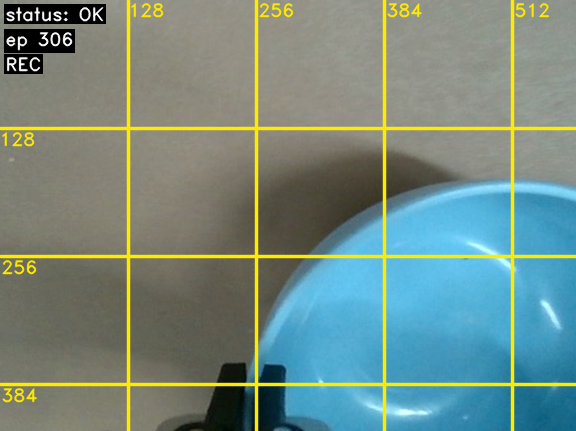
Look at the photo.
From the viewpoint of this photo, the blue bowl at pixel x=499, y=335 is 18.4 centimetres away.
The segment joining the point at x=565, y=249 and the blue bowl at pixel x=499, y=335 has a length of 3.9 centimetres.
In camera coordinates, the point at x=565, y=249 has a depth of 16.5 centimetres.
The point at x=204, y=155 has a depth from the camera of 16.8 centimetres.
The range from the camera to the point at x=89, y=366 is 18.4 centimetres.
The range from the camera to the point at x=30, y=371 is 18.3 centimetres.
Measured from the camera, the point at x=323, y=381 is 18.0 centimetres away.
